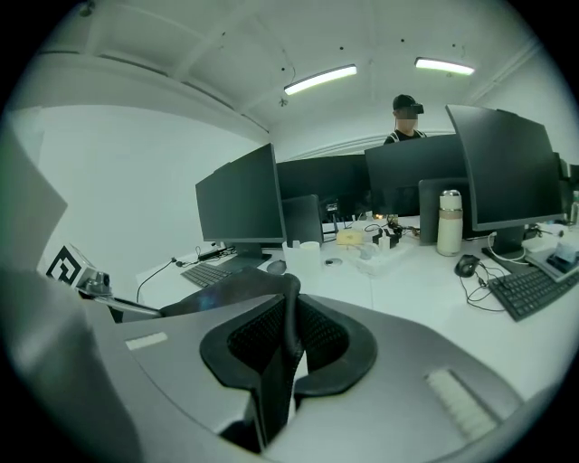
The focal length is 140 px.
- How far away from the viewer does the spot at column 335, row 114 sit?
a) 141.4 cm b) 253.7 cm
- b
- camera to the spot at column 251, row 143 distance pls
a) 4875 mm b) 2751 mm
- b
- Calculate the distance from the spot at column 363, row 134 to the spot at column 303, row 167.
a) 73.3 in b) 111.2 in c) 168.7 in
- b
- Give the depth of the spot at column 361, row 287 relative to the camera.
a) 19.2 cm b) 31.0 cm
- b
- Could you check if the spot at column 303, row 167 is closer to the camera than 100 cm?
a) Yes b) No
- a
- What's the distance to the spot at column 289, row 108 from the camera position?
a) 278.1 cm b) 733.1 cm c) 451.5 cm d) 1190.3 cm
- a
